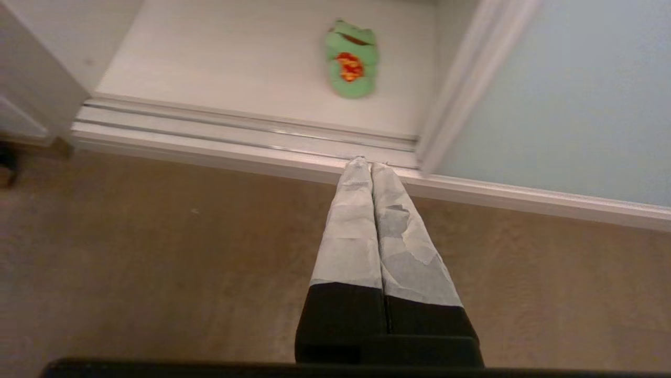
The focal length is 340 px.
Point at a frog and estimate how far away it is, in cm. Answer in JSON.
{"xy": [353, 58], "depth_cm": 71.9}
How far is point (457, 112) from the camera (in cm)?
50.0
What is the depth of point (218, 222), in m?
0.71
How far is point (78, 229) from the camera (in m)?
0.70
